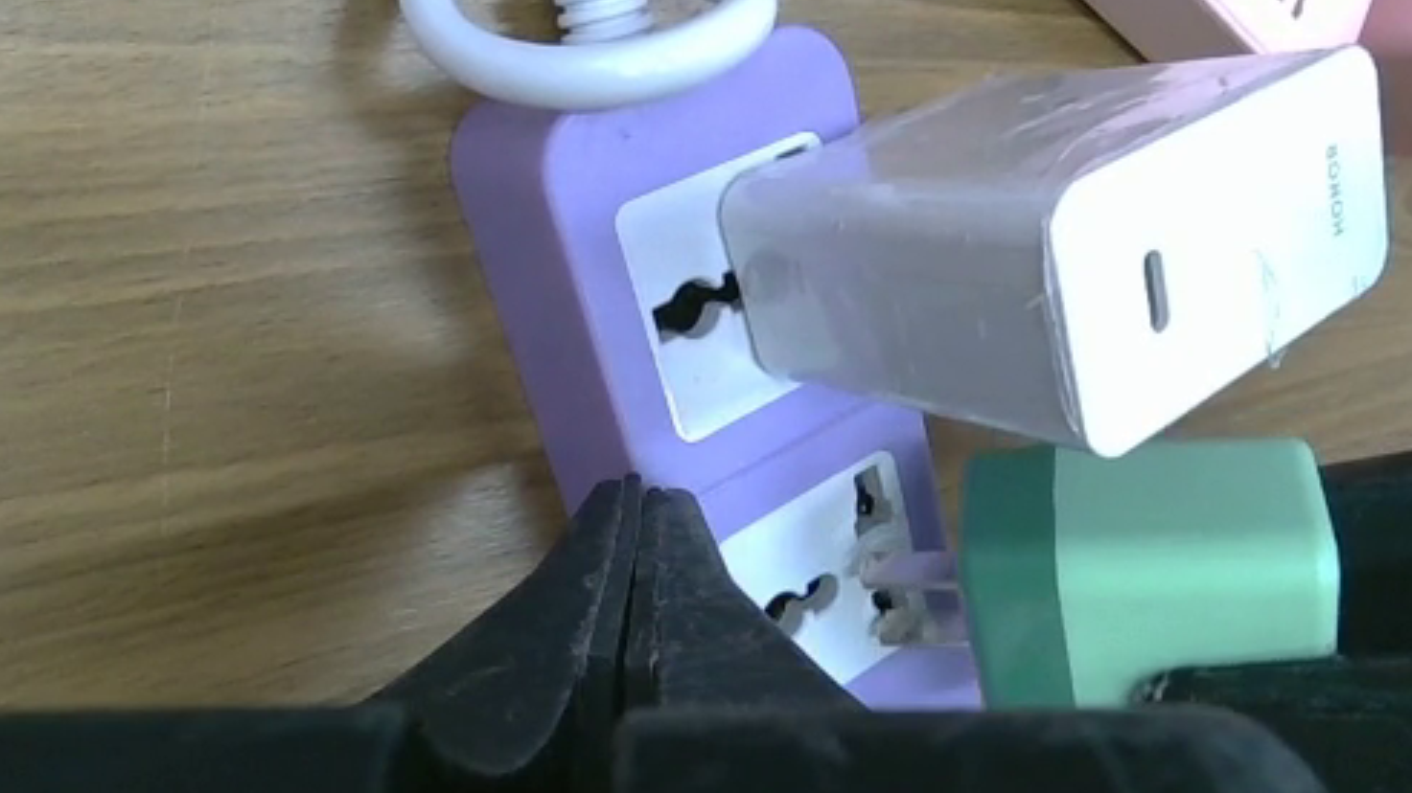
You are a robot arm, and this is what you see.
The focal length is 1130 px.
Work out how long the white charger seen at x=1056, y=260 is. [millimeters] A rough figure will do. Number only. -> 76
From this vantage point, how far off is the white charger seen at x=1056, y=260? [millimeters] A rough figure will do. Number only. -> 102
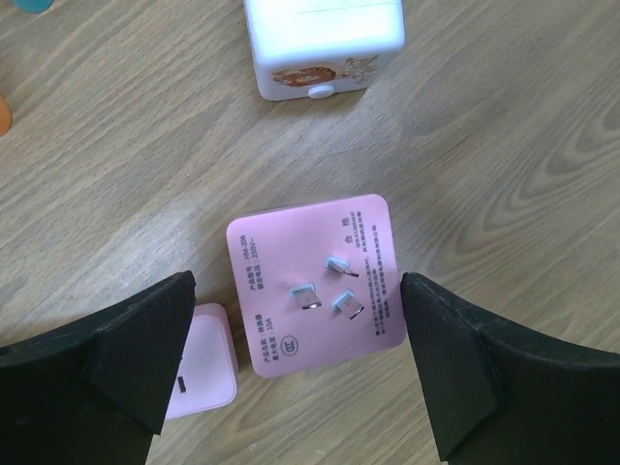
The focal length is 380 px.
From this vantage point, how far off is the pink power strip seen at x=300, y=256? [millimeters] A rough figure will do. Number only. -> 136
